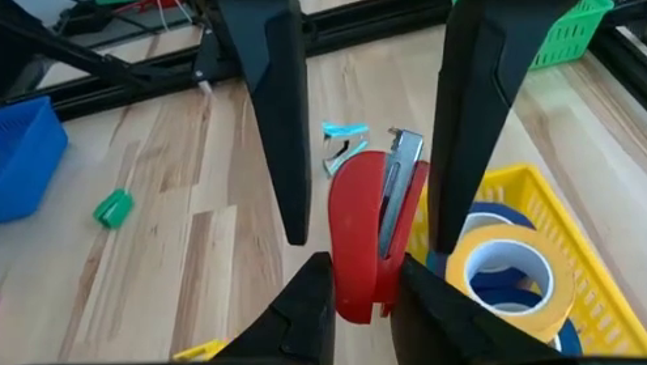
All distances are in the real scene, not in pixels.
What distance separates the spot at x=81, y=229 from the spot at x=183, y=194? ~0.110 m.
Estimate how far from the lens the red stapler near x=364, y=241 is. ~0.097 m.
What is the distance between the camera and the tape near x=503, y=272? ~0.232 m.
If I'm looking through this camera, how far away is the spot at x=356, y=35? ~0.528 m.
